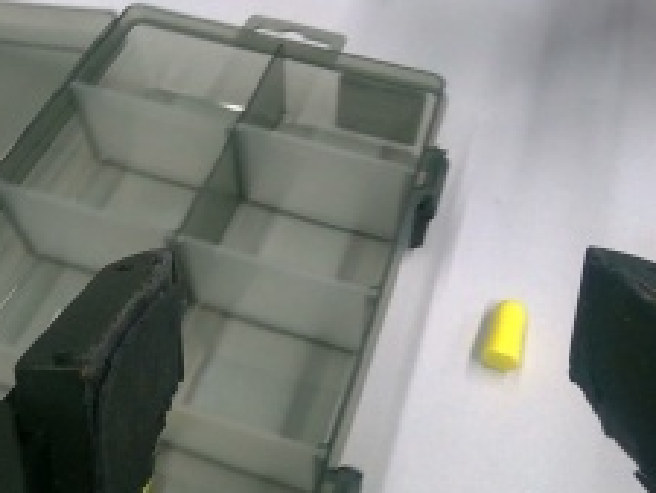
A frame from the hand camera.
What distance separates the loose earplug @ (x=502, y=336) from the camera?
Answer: 214 millimetres
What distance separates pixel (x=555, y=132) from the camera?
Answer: 282 millimetres
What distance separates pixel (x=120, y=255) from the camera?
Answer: 213 millimetres
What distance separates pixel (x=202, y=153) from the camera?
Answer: 236 millimetres
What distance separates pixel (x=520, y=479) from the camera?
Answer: 200 millimetres
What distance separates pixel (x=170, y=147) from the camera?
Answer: 239 millimetres
